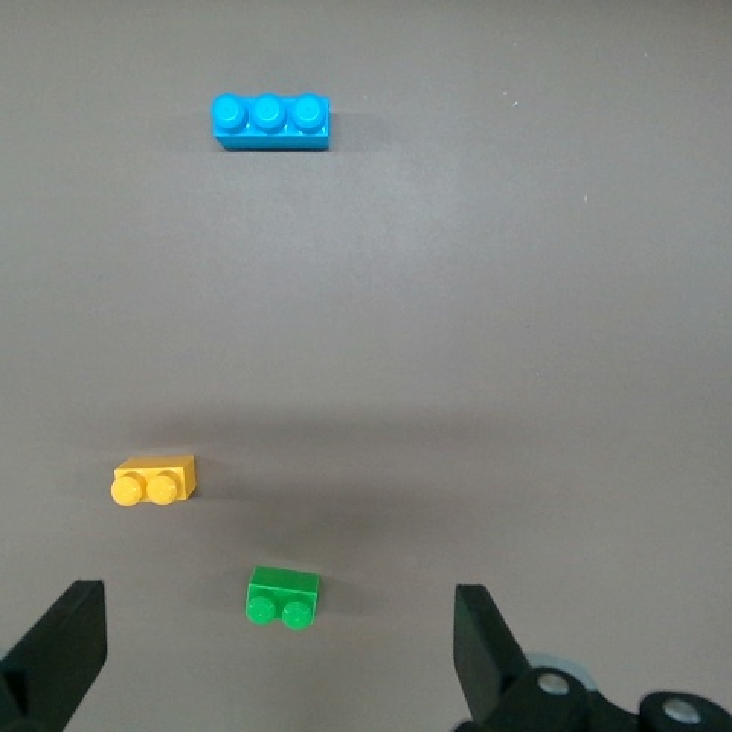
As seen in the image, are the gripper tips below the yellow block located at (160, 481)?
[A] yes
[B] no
A
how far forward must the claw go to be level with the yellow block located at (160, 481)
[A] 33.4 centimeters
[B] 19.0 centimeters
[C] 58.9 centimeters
A
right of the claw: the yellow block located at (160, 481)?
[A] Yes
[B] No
B
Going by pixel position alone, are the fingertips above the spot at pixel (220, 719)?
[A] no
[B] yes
B
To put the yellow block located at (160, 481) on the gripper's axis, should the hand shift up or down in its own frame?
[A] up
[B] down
B
